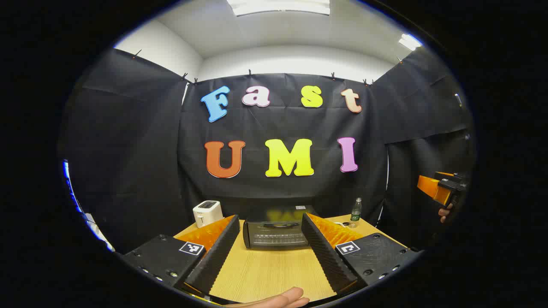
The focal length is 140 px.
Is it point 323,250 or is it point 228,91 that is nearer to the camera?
point 323,250

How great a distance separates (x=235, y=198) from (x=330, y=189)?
649 millimetres

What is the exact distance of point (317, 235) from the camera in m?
0.090

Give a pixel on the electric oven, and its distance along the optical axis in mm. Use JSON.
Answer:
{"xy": [276, 233], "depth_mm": 467}

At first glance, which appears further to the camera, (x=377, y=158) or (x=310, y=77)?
(x=310, y=77)

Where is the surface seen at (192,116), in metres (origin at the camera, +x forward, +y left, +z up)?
(0.913, 0.642, 0.372)

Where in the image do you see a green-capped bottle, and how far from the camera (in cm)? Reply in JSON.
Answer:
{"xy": [355, 211], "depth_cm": 56.3}

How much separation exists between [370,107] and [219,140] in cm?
126.2

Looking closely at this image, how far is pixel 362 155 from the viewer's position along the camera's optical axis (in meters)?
0.859

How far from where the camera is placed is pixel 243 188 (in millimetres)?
863

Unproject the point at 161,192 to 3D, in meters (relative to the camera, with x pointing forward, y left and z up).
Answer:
(0.650, 0.733, -0.264)

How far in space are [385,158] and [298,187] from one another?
0.760 m

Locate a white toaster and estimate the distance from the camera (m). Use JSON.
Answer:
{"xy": [207, 213], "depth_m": 0.594}

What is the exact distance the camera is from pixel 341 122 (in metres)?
0.901

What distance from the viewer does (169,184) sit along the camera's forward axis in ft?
2.394

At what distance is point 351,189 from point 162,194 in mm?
1317

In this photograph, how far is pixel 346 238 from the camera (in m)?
0.076

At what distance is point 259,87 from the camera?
96.8 centimetres

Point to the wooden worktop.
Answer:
(269, 273)

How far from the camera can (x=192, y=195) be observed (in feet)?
2.856

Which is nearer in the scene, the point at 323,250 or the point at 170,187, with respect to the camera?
the point at 323,250
